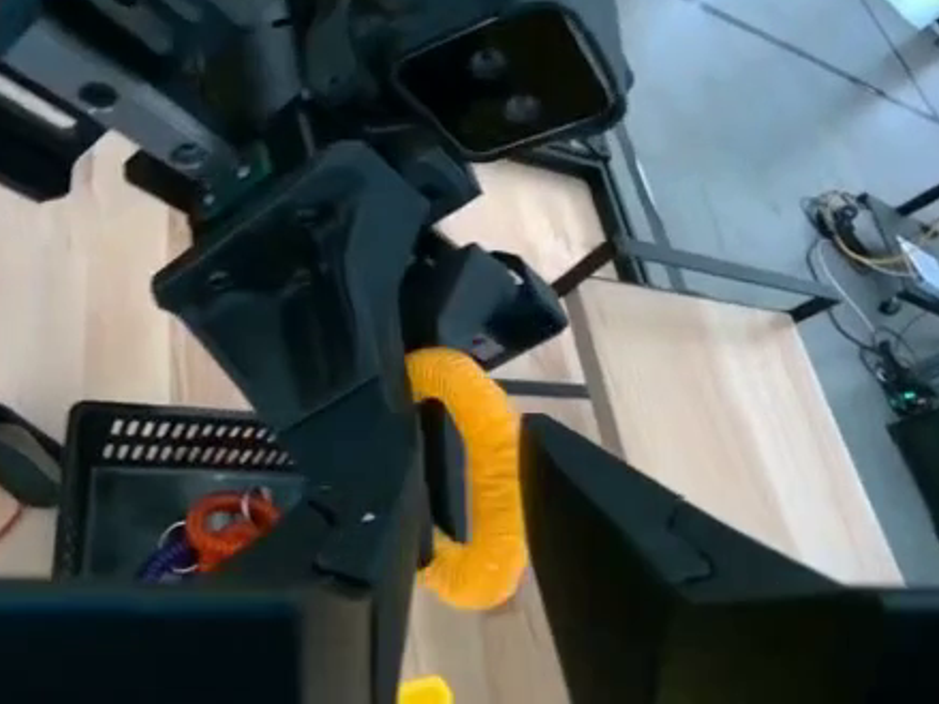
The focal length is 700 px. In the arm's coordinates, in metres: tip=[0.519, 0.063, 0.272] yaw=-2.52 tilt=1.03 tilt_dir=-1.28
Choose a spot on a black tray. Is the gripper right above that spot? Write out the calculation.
Black tray: at (150, 456)
Spot straight below the gripper: (134, 655)
Offset right in the picture ≈ -0.013 m, after correcting for the viewing angle (in raw pixels, the point is right of the landing spot)
Offset up in the picture ≈ 0.090 m
Picture right, in the arm's axes = (cos(yaw), sin(yaw)) = (cos(-2.52), sin(-2.52)) = (-0.813, -0.582)
Picture up, in the arm's axes = (-sin(yaw), cos(yaw)) = (0.582, -0.813)
Move = offset right × picture right + offset up × picture up = -0.013 × (-0.813, -0.582) + 0.090 × (0.582, -0.813) = (0.063, -0.066) m
New position = tip + move = (0.519, 0.063) + (0.063, -0.066) = (0.582, -0.003) m
Distance to move = √(0.063² + (-0.066)²) = 0.091 m
Lined up (within 0.02 m)? 0.091 ≥ 0.02, so no
